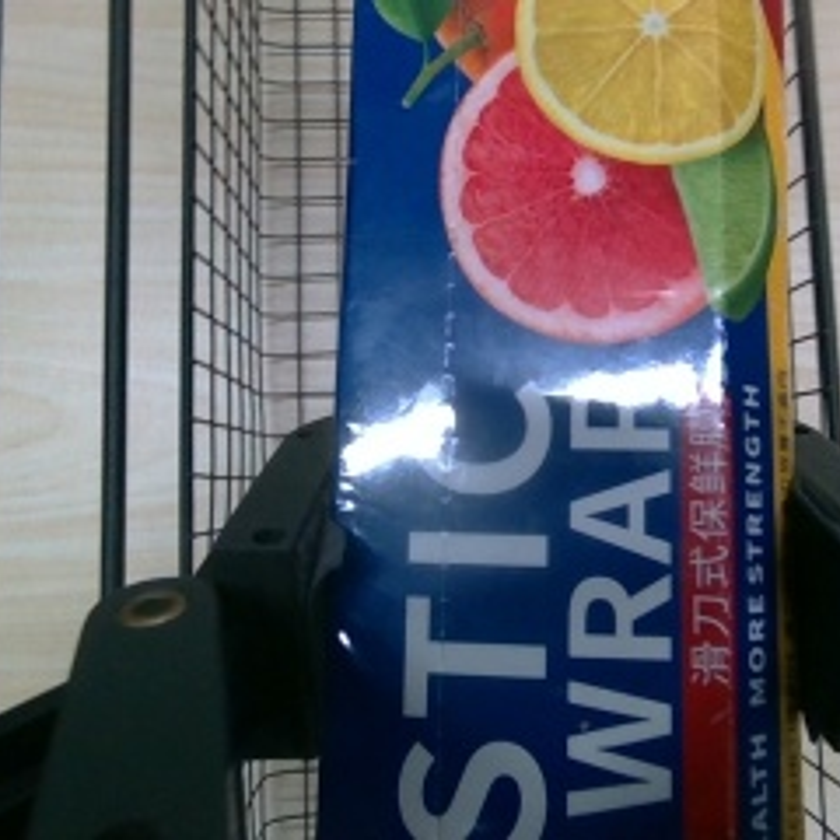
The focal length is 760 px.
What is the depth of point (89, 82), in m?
0.245
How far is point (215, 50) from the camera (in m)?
0.242
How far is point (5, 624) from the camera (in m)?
0.230
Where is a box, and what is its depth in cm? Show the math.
Pixel: (582, 596)
Opposite edges: (341, 420), (789, 420)
Apparent size = 789 − 341 = 448 px
Physical size ≈ 4.2 cm
Distance = focal length × physical size / apparent size = 760 × 4.2 / 448 = 7.1 cm
